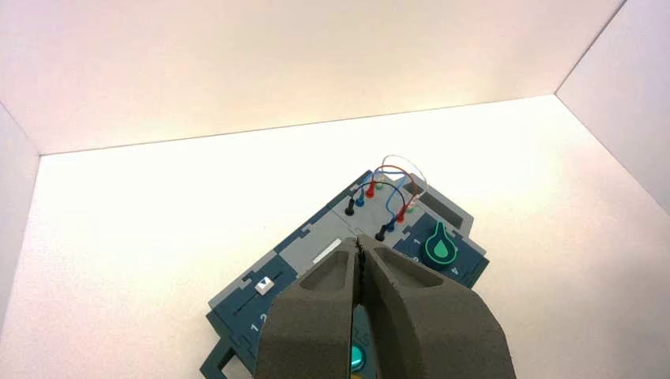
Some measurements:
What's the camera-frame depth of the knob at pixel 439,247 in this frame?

Its depth is about 44.9 cm.

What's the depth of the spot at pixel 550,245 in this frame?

Its depth is about 60.2 cm.

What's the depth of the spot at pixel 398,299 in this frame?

Its depth is about 8.2 cm.

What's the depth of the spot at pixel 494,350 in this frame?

Its depth is about 6.9 cm.

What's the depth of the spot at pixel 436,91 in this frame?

Its depth is about 74.1 cm.

